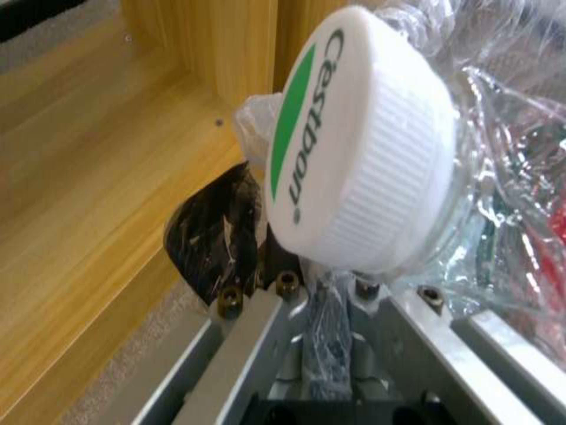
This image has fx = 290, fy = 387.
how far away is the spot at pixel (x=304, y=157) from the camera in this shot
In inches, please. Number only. 3.8
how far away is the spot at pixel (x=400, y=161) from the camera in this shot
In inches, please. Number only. 3.2
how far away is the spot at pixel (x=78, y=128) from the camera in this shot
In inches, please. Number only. 17.5
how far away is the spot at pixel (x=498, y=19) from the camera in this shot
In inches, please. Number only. 5.4
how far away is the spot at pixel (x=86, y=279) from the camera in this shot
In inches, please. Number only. 13.8
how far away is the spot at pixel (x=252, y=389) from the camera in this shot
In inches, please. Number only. 2.9
